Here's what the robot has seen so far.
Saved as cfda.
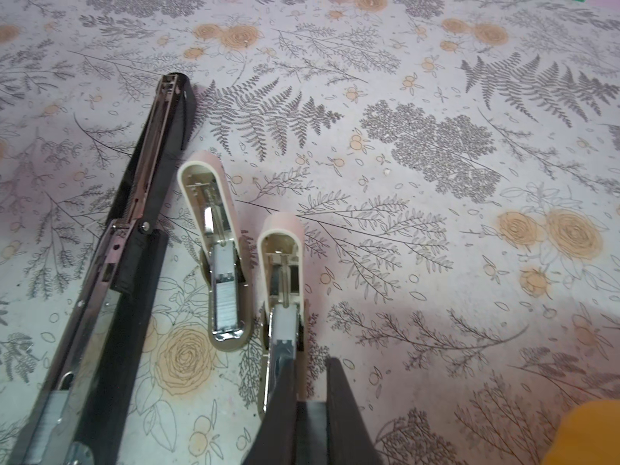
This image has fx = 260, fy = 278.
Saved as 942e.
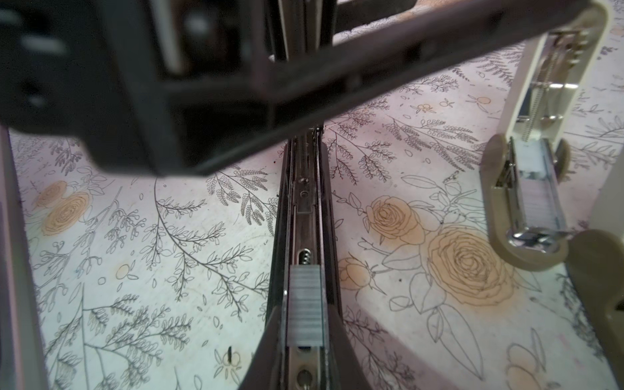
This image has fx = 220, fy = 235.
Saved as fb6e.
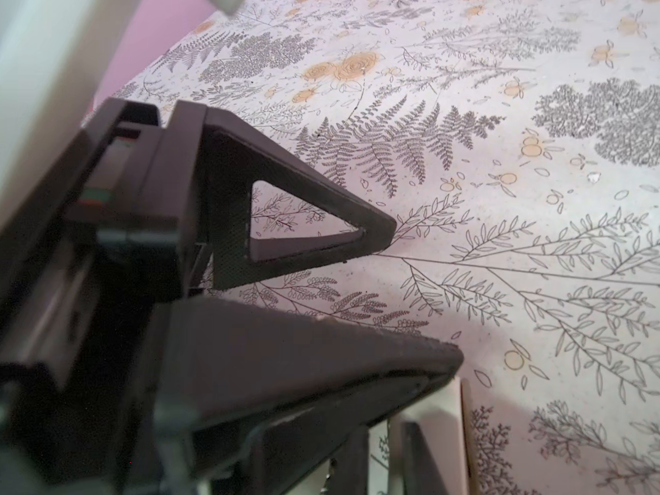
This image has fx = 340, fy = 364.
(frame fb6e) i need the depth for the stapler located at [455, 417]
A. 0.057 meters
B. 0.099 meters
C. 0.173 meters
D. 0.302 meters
B. 0.099 meters
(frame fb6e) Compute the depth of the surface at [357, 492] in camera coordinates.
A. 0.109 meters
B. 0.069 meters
B. 0.069 meters
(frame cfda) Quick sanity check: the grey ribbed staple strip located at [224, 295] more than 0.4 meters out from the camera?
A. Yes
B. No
B. No
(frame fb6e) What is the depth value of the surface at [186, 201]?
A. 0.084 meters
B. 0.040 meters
A. 0.084 meters
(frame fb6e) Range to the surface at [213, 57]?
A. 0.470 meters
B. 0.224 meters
A. 0.470 meters
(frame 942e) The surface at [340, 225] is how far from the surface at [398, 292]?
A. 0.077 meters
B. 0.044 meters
B. 0.044 meters
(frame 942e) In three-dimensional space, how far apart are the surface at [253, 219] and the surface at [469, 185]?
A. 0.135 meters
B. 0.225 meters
A. 0.135 meters
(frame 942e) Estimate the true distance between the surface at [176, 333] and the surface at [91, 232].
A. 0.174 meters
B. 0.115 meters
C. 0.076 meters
B. 0.115 meters
